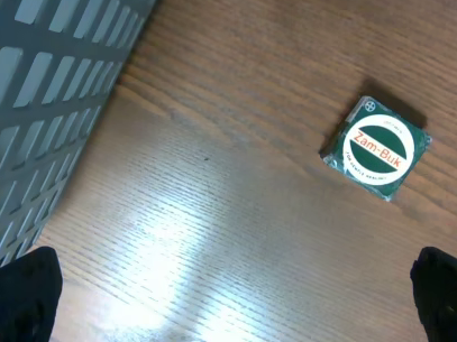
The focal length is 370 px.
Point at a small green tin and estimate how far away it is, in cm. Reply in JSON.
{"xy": [378, 145], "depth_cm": 28.8}
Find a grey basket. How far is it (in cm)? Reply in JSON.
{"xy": [9, 16], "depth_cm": 12.4}
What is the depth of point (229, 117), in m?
0.32
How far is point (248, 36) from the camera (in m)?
0.31
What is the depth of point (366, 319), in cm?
33.0
